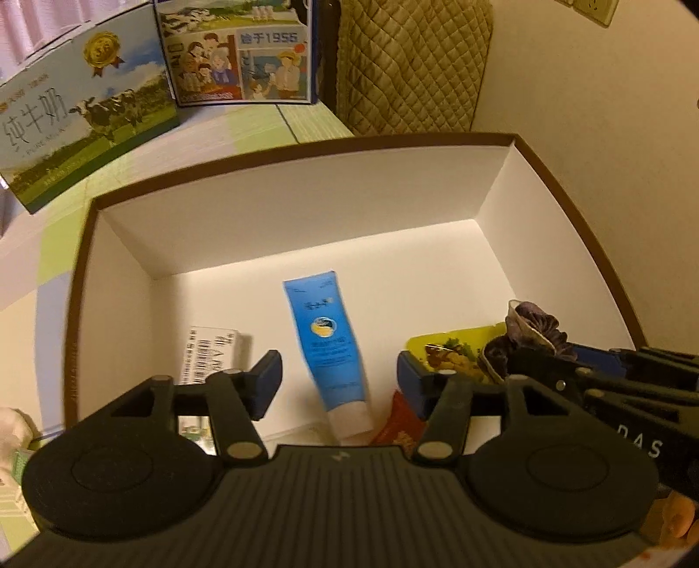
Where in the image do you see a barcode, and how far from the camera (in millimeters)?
(202, 358), 217 millimeters

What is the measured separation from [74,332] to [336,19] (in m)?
0.523

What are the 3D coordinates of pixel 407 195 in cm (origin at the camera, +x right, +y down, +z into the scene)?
(5.6, -7.1, 26.9)

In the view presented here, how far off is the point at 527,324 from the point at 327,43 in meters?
0.501

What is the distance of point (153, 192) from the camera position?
0.189m

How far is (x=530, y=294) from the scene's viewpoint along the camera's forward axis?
0.861 feet

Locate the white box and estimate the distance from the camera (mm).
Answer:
(280, 227), 261 mm

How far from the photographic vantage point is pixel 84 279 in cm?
15.4

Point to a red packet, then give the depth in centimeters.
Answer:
(400, 426), 20.9 centimeters

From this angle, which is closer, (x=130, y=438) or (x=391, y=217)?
(x=130, y=438)

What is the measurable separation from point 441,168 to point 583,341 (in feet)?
0.598

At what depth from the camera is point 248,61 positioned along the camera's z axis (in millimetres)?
356

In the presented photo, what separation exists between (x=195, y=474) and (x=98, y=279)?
0.604ft

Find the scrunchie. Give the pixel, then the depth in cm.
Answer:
(533, 326), 15.4 cm

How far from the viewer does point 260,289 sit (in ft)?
0.900

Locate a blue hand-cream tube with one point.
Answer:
[328, 345]

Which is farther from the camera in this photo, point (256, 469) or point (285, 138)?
point (285, 138)

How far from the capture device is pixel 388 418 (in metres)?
0.220

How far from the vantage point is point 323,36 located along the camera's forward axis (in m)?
0.365

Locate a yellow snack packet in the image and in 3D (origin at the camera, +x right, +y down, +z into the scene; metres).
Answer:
(450, 350), at (0.086, 0.057, 0.244)

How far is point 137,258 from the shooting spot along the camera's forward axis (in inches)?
9.33

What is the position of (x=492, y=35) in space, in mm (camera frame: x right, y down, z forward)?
(348, -561, 536)

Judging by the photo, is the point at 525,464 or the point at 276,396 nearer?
the point at 525,464
